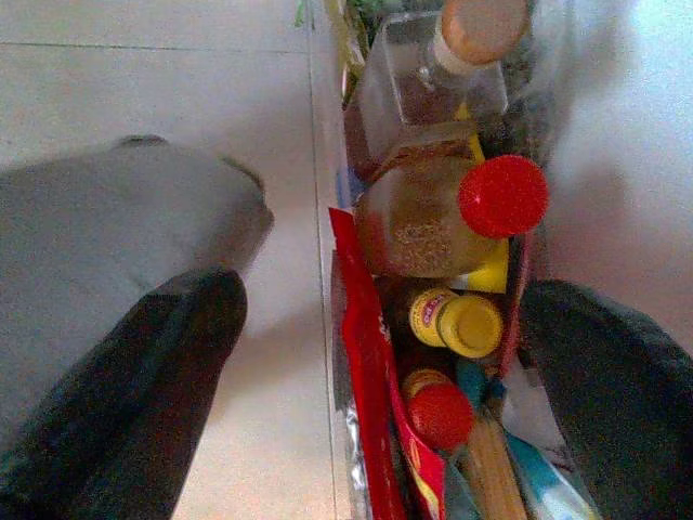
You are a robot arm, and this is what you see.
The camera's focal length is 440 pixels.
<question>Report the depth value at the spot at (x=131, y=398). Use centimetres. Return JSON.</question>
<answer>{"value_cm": 6}</answer>
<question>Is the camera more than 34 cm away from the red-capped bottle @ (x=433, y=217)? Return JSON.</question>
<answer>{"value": false}</answer>
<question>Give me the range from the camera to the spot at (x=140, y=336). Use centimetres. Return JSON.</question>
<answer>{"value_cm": 7}</answer>
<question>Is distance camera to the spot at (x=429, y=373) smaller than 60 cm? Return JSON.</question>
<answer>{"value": true}</answer>
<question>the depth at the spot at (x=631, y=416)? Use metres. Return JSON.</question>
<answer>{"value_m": 0.07}</answer>
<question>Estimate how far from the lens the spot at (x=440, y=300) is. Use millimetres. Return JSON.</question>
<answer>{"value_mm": 250}</answer>
